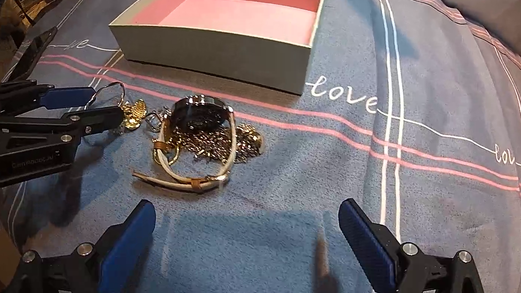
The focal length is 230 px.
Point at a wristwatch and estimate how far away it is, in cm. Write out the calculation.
Position in the image: (197, 113)
Edges: (175, 189), (207, 96)
Span in pixels = sqrt((207 - 175)**2 + (189 - 96)**2) = 98 px
Real span ~ 6.3 cm
Depth = focal length * real span / span in pixels = 230 * 6.3 / 98 = 14.8 cm
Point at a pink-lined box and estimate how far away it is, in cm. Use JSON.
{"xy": [248, 25], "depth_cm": 24.0}
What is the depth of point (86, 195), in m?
0.144
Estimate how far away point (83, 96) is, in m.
0.173
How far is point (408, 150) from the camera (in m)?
0.164
